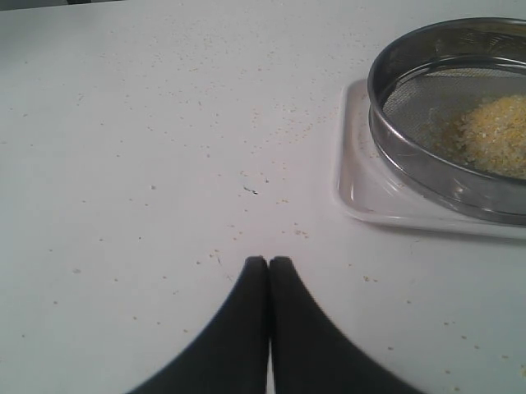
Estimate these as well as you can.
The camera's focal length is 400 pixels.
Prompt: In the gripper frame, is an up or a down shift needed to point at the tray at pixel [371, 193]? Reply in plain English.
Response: To aim directly at the tray at pixel [371, 193], the end effector must shift, in its own frame, down.

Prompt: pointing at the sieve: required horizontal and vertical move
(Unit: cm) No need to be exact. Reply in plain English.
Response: Centering the claw on the sieve means moving it 18cm to the right and 3cm up.

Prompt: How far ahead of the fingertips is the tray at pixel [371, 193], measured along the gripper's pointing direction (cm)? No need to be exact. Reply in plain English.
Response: The approach depth from the fingertips to the tray is about 19cm.

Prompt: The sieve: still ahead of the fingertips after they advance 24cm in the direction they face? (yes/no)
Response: yes

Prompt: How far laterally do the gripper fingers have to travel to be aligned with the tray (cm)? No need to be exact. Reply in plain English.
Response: The side-to-side move that centers the gripper on the tray is 8cm to the right.

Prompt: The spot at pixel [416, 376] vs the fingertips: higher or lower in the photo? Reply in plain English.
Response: In the photo, the spot at pixel [416, 376] appears lower than the fingertips.

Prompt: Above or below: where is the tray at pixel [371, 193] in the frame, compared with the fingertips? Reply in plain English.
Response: The tray at pixel [371, 193] appears above the fingertips in the frame.

